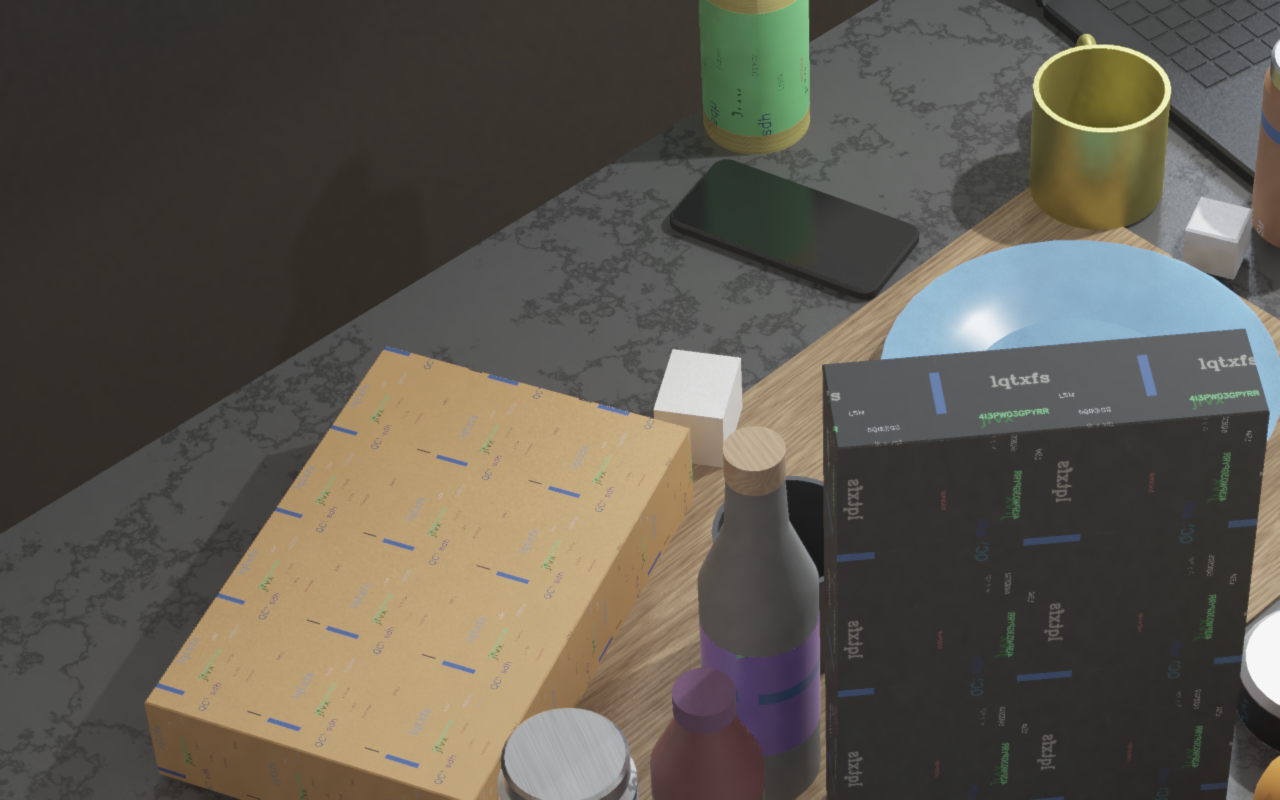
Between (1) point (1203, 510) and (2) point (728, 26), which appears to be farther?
(2) point (728, 26)

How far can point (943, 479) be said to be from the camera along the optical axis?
5.324ft

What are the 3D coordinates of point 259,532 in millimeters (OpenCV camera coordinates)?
(-203, 71, 1930)

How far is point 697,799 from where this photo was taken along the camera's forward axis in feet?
5.601

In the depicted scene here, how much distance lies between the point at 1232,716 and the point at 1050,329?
1.288 ft

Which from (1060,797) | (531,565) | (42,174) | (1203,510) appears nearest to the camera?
(1203,510)

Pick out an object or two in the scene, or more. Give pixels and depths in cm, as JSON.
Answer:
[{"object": "block", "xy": [702, 401], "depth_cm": 201.3}]

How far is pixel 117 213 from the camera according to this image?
2175mm

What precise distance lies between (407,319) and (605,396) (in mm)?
137

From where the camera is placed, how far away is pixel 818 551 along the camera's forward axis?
192.2cm

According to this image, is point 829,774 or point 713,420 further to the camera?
point 713,420

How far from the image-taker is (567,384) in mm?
2087

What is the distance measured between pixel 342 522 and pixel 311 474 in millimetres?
41

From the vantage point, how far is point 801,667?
179.2 cm

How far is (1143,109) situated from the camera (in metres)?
2.175

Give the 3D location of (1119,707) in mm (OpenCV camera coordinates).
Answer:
(232, 149, 1744)

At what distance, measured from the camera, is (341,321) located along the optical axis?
2.372 metres

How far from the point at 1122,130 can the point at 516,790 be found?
2.068 feet
